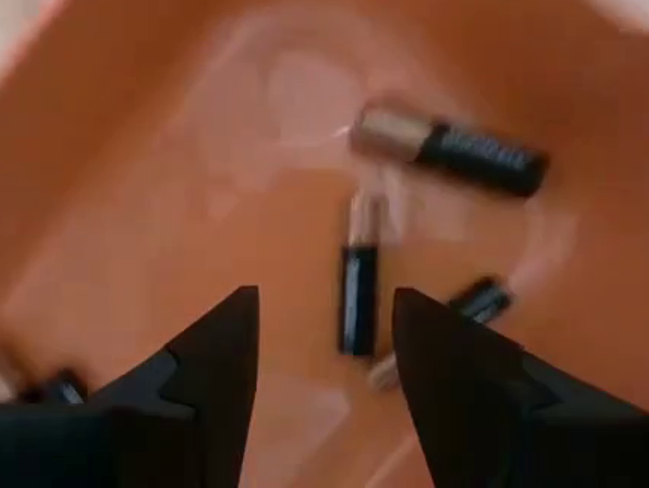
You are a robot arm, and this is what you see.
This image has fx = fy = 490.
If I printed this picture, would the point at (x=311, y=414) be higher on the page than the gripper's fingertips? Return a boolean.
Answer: False.
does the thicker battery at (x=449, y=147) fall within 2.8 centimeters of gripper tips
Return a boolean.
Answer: False
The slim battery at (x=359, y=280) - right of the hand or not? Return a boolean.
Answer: True
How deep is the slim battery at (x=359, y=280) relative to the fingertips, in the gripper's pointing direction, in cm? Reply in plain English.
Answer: In the pointing direction, the distance still to close between the jaws and the slim battery at (x=359, y=280) is 2.4 centimeters.
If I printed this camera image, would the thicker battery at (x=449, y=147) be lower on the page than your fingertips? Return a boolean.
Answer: False.
